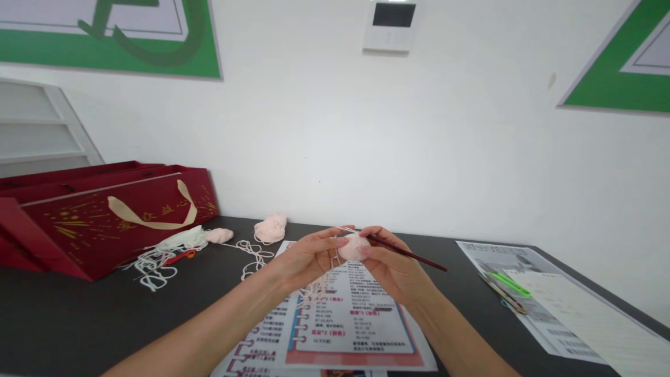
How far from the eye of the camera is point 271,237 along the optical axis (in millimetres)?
446

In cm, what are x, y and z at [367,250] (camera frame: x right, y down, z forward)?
(3.9, 9.9, 21.3)

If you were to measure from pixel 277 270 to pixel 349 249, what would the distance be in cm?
9.1

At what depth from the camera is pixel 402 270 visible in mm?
193

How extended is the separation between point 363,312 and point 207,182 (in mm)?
554

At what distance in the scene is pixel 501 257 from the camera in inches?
19.22

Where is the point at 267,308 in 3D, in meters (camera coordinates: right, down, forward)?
(-0.077, 0.182, 0.197)

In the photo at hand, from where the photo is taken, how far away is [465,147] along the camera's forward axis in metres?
0.867

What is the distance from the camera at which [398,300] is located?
0.687 feet

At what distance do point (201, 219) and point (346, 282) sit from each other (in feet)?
1.564

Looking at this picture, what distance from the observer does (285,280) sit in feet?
0.667

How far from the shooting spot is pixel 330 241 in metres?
0.225

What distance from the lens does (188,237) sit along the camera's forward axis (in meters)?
0.427

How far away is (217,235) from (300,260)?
326 millimetres

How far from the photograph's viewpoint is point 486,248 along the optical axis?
1.727 feet

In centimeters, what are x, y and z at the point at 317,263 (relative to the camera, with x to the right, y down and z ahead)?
(-2.5, 13.9, 24.4)

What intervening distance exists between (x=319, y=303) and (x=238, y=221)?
0.536 m
